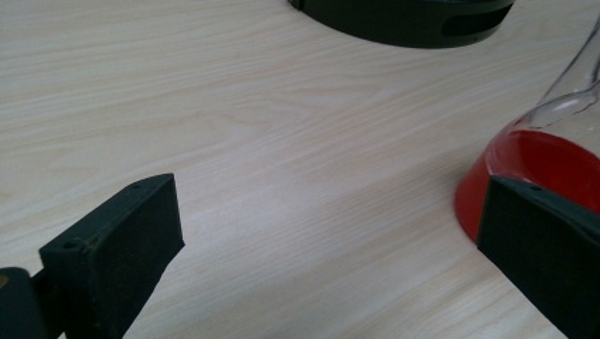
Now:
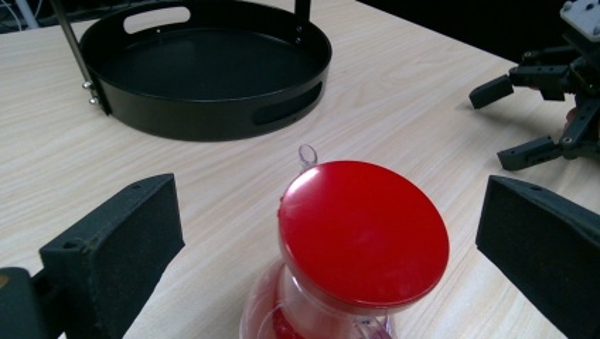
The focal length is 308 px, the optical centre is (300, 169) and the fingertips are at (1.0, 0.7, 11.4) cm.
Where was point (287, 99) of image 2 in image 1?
[479, 13]
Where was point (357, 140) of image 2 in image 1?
[541, 69]
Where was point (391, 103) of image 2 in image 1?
[578, 43]
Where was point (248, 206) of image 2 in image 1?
[437, 101]
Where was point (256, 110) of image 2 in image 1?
[448, 19]
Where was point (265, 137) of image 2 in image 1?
[446, 50]
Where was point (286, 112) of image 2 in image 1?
[473, 28]
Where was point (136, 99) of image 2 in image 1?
out of view
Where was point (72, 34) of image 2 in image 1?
out of view
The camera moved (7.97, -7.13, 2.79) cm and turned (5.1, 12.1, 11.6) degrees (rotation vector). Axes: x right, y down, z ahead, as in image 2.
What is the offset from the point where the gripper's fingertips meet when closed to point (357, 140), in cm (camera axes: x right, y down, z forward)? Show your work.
Same point in image 1: (541, 69)
Lens distortion: small
With the camera's turn undone = (541, 69) rotated by (-5.1, -12.1, -11.6) degrees = (428, 75)
Disparity in x = 428 - 357 = 71 px
Pixels from centre = 428 - 300 = 128 px
Depth = (focal length * move right - pixels from centre * move ahead) / disparity = (308 * 7.97 - 128 * 2.79) / 71 = (2454.76 - 357.12) / 71 = 2097.64 / 71 = 29.5 cm
Right of the camera = (x - centre x) * depth / focal length = (357 - 300) * 29.5 / 308 = 5.5 cm
Down from the camera = (y - centre y) * depth / focal length = (140 - 169) * 29.5 / 308 = -2.8 cm
Offset = (right, down, depth) - fingertips = (5.5, -2.8, 29.5) - (1.0, 0.7, 11.4) = (4.5, -3.5, 18.1) cm
Would closing now pinch that exact spot? no
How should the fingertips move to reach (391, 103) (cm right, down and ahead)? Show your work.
Same point in image 1: (578, 43)
Lens distortion: small
With the camera's turn undone = (578, 43) rotated by (-5.1, -12.1, -11.6) degrees = (449, 50)
Disparity in x = 449 - 391 = 58 px
Pixels from centre = 449 - 300 = 149 px
Depth = (focal length * move right - pixels from centre * move ahead) / disparity = (308 * 7.97 - 149 * 2.79) / 58 = (2454.76 - 415.71) / 58 = 2039.05 / 58 = 35.2 cm
Right of the camera = (x - centre x) * depth / focal length = (391 - 300) * 35.2 / 308 = 10.4 cm
Down from the camera = (y - centre y) * depth / focal length = (103 - 169) * 35.2 / 308 = -7.5 cm
Offset = (right, down, depth) - fingertips = (10.4, -7.5, 35.2) - (1.0, 0.7, 11.4) = (9.4, -8.2, 23.8) cm
Would closing now pinch that exact spot? no
